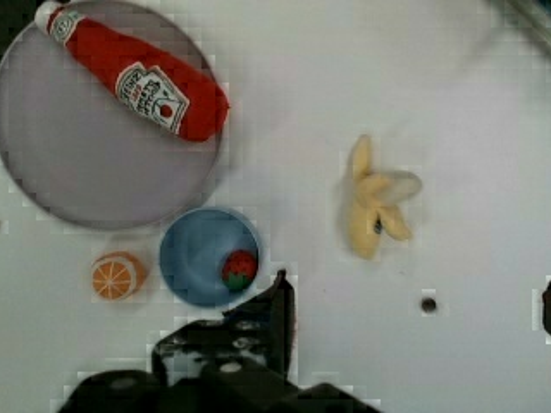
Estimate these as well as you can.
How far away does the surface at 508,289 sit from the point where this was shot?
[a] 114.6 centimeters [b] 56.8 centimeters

[b]

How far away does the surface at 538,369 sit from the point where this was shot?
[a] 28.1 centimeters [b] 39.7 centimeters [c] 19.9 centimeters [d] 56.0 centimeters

[d]

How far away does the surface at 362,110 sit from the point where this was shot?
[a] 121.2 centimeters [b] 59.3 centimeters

[b]

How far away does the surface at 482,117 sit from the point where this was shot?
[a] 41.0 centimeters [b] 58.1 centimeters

[b]

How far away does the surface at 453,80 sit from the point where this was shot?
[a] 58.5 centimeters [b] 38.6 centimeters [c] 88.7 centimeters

[a]

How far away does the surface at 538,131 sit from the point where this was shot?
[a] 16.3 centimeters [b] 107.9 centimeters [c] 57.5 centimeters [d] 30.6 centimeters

[c]

